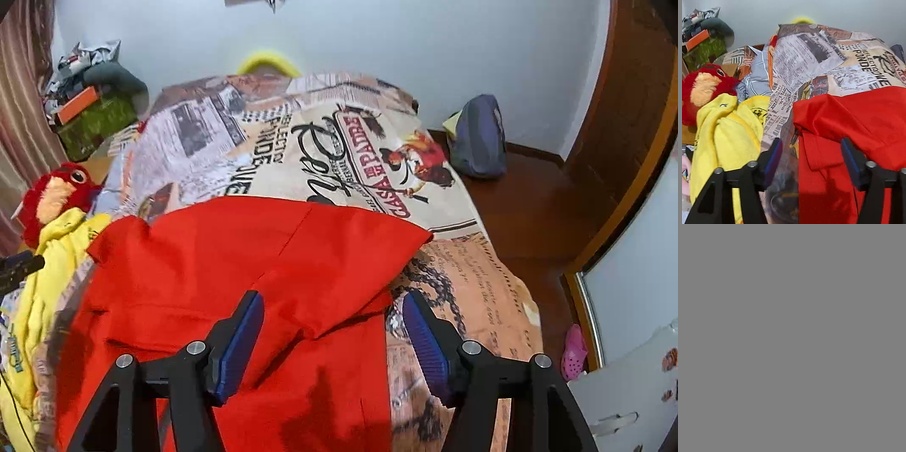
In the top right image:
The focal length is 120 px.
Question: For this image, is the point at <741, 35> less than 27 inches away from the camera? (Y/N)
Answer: N

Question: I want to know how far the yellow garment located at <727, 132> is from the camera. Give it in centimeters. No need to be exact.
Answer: Somewhere near 26 centimeters.

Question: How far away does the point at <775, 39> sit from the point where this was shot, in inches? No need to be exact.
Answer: 19 inches.

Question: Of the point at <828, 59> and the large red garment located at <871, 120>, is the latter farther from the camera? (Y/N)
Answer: N

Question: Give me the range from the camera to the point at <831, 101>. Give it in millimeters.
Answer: Maybe 276 millimeters.

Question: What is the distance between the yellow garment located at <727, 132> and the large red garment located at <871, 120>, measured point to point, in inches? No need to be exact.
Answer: My estimate is 13 inches.

